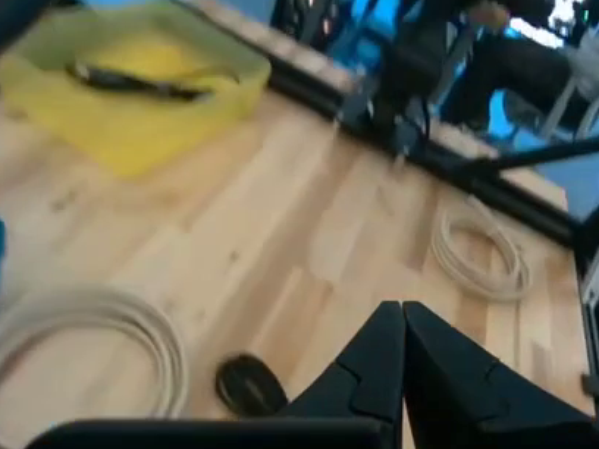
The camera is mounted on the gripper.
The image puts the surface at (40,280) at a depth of 403mm.
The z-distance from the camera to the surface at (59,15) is 577mm.
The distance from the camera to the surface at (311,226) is 548mm.
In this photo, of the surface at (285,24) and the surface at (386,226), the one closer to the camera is the surface at (386,226).
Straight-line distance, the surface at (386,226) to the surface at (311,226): 105mm.
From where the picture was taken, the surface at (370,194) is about 627mm away.
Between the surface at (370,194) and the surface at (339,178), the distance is 46mm.
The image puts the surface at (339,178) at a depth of 631mm.
